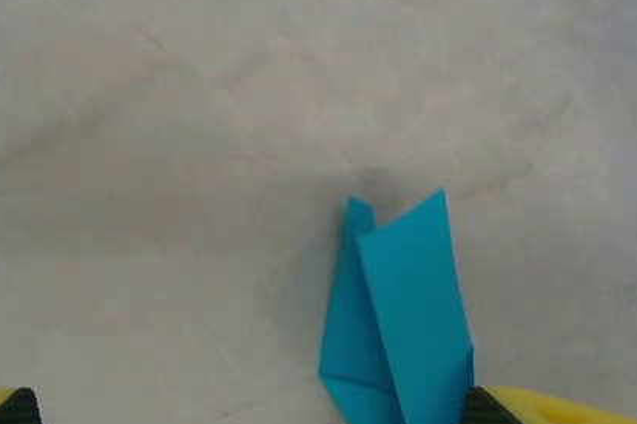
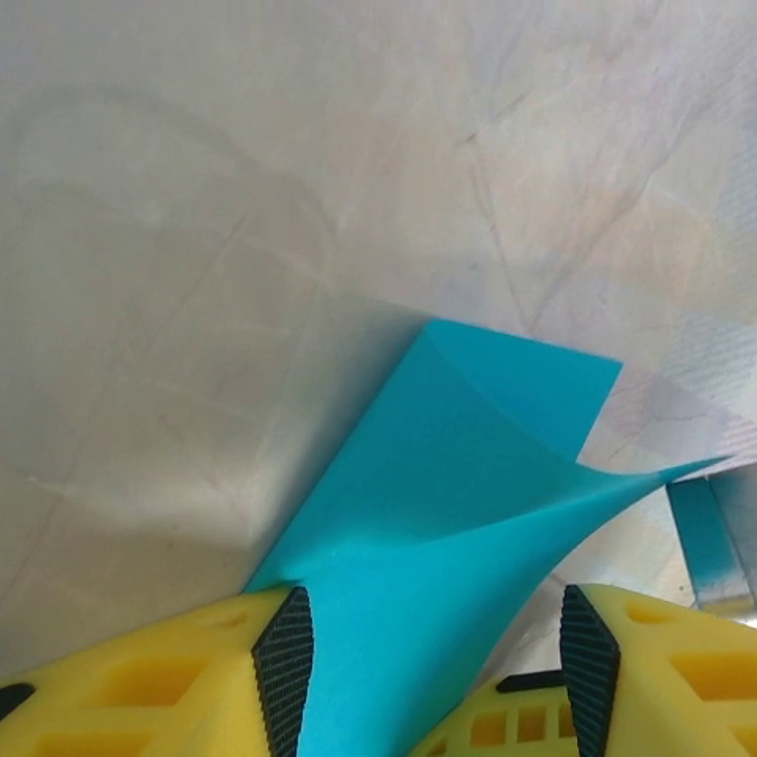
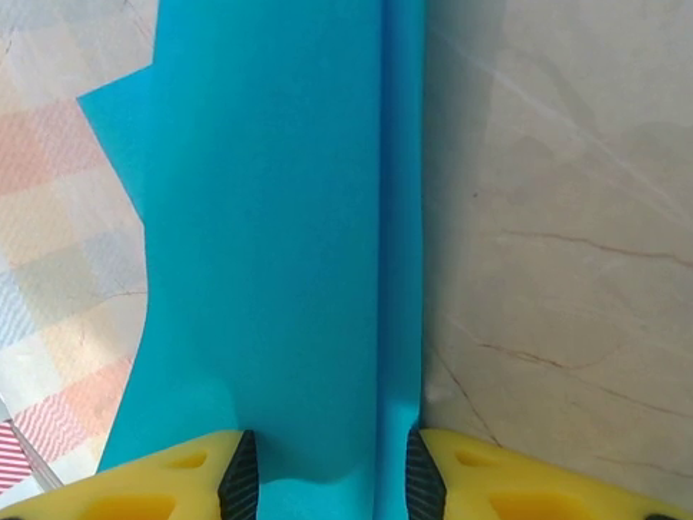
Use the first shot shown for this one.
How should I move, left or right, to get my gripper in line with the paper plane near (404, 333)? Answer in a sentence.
To line up with the paper plane near (404, 333), the gripper must shift right.
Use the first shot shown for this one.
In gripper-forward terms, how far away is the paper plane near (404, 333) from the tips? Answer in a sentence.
Measured along the approach axis, the fingertips are short of the paper plane near (404, 333) by 17.8 centimetres.
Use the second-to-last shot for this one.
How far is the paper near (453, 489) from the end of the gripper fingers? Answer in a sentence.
From the fingertips, the distance to the paper near (453, 489) comes to 2.4 centimetres.
